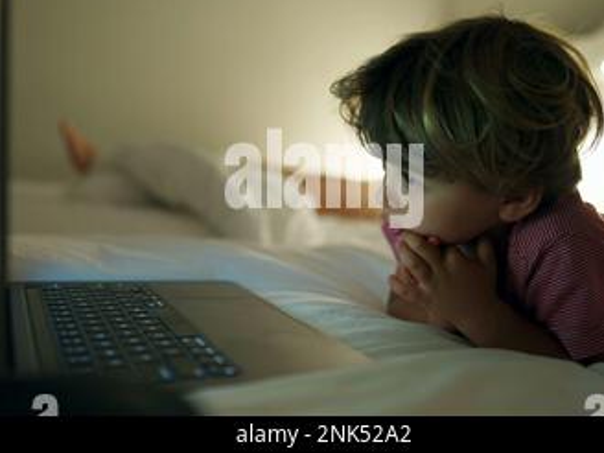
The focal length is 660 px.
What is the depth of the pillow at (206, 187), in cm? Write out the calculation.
Opposite edges: (120, 146), (310, 243)
Real size ~ 32.2 cm
Apparent size = sqrt((310 - 120)**2 + (243 - 146)**2) = 213 px
Distance from the camera = focal length * real size / apparent size = 660 * 32.2 / 213 = 99.8 cm
